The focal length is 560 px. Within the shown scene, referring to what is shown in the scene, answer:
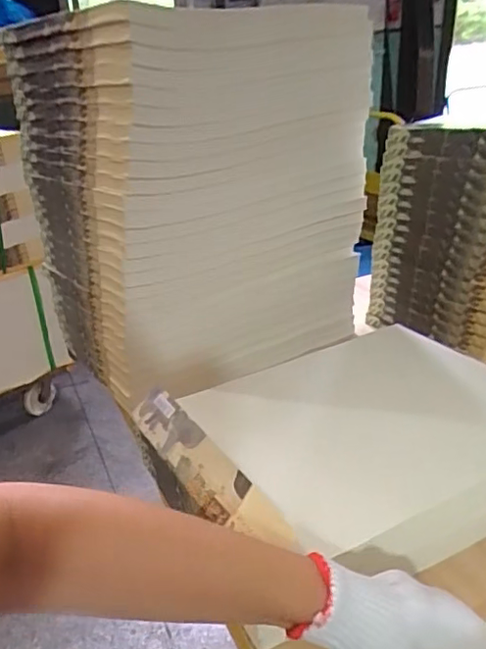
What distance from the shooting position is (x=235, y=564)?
32.4 cm

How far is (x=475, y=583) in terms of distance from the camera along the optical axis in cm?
45.7

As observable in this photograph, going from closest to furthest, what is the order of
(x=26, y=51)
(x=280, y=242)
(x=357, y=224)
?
(x=26, y=51) → (x=280, y=242) → (x=357, y=224)

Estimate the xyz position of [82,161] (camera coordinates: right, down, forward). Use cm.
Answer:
(-17.5, -17.7, 61.5)

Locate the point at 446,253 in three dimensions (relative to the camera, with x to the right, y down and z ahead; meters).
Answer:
(0.263, -0.091, 0.754)

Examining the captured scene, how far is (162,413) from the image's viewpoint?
553 millimetres

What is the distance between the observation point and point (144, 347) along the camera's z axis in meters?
0.655

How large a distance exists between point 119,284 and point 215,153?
0.578 ft

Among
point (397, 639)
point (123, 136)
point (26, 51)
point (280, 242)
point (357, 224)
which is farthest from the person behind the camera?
point (357, 224)

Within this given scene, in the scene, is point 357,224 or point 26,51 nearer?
point 26,51

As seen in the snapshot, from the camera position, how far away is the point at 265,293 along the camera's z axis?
74.8 cm

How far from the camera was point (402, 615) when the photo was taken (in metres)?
0.313

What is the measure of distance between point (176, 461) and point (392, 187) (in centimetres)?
48.8

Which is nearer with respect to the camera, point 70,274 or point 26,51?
point 26,51

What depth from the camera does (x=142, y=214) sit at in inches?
23.01

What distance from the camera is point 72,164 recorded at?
633mm

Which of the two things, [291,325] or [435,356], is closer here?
[435,356]

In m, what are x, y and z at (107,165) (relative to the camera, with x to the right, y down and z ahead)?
(-0.139, -0.162, 0.579)

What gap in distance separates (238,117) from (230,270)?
17.7 centimetres

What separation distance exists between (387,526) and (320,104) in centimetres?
51.2

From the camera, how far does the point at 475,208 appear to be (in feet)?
2.303

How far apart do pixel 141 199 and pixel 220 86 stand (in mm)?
142

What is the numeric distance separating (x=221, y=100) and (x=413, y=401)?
36.7 cm
